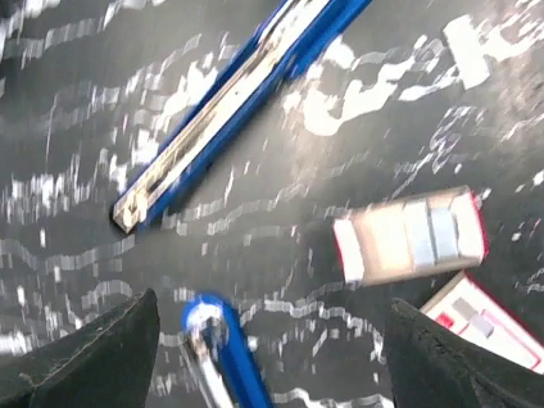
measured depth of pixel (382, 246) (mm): 296
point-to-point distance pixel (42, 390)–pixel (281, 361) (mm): 258
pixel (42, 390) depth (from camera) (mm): 77
